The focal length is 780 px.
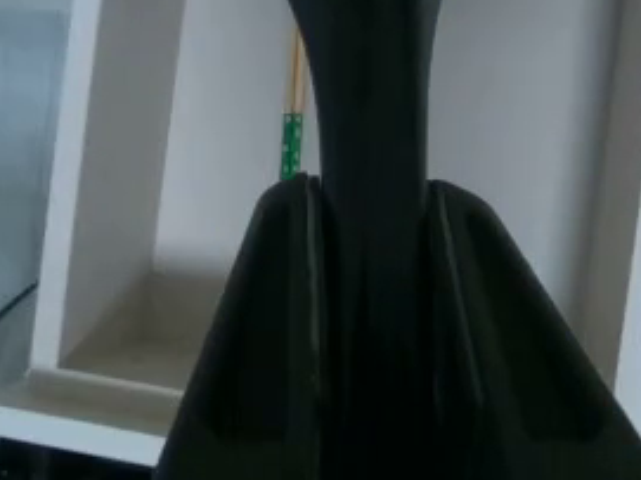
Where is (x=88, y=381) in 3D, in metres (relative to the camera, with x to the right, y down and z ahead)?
(-0.144, 0.087, 0.476)

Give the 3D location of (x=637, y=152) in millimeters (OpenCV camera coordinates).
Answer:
(182, -51, 444)

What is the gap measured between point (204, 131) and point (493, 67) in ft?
0.714

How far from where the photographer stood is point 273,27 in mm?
564

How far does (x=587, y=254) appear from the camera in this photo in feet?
1.790

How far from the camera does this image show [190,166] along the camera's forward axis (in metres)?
0.588

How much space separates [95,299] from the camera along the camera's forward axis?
0.515 m

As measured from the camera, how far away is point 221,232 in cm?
58.9

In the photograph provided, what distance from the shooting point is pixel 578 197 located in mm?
547

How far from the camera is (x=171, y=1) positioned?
544 millimetres

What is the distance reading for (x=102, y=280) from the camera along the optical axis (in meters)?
0.518

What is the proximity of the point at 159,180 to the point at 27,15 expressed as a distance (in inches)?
21.76

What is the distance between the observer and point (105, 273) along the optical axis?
1.704 feet

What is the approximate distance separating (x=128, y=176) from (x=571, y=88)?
1.031ft

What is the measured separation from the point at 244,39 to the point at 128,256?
0.182 metres

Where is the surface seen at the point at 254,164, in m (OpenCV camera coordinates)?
(-0.051, -0.058, 0.582)
